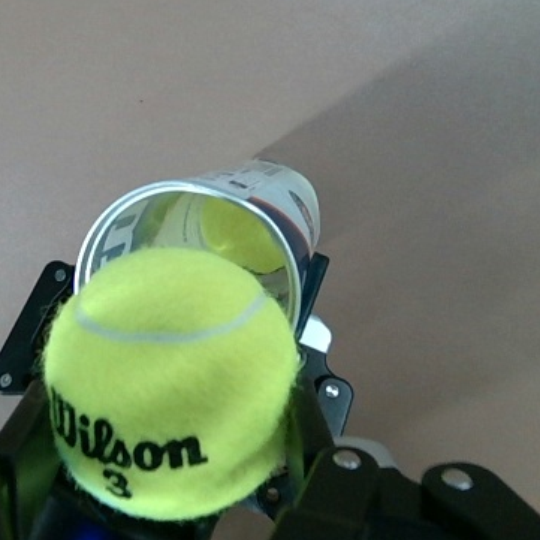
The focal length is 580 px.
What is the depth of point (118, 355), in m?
0.126
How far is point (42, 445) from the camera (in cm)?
13.6
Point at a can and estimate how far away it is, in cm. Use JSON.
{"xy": [141, 213], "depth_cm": 20.5}
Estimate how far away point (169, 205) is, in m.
0.218
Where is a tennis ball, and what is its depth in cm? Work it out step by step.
Position in the image: (171, 362)
Opposite edges: (169, 249), (169, 519)
Size in the image = 519 − 249 = 270 px
True size ≈ 6.0 cm
Depth = focal length × true size ÷ size in the image = 580 × 6.0 ÷ 270 = 12.9 cm
